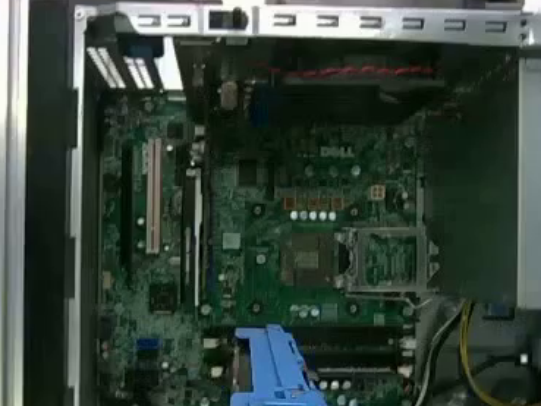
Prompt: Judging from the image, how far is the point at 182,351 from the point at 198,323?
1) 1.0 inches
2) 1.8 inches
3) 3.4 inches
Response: 1) 1.0 inches

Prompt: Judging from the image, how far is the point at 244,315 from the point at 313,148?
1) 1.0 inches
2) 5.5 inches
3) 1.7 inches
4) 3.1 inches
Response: 2) 5.5 inches

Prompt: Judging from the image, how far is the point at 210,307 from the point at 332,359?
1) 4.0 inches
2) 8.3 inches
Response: 1) 4.0 inches

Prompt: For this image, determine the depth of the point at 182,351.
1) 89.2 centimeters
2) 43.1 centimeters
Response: 2) 43.1 centimeters

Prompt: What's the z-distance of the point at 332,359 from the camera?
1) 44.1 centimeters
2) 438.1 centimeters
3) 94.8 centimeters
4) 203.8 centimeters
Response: 1) 44.1 centimeters

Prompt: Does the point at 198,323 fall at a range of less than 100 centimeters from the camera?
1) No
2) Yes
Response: 2) Yes

